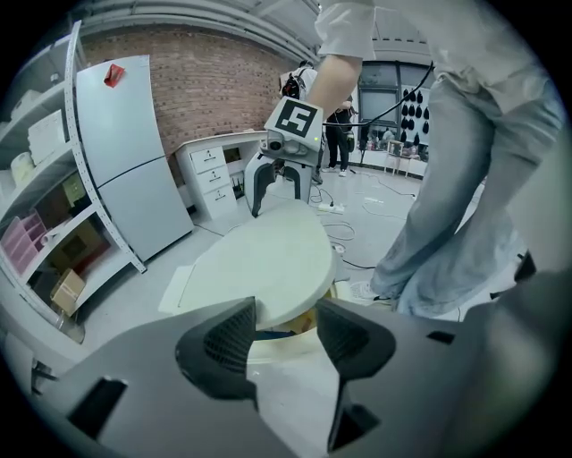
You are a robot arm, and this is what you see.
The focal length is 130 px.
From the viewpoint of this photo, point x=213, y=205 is 121.5 cm away.
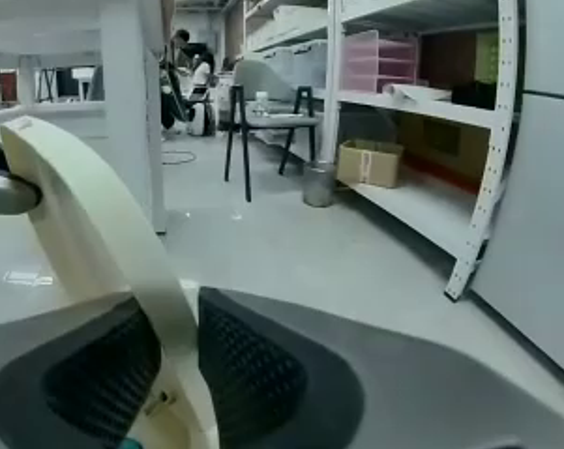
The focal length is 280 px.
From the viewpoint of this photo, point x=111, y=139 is 31.0 cm away.
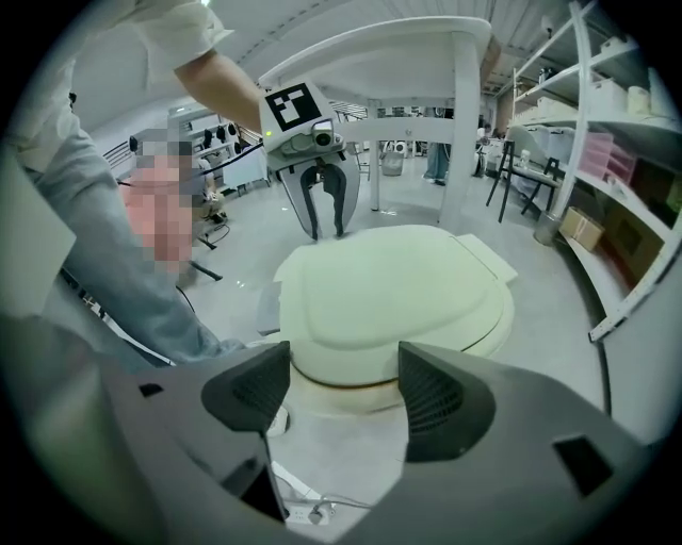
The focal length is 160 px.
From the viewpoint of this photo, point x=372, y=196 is 118.3 cm away.
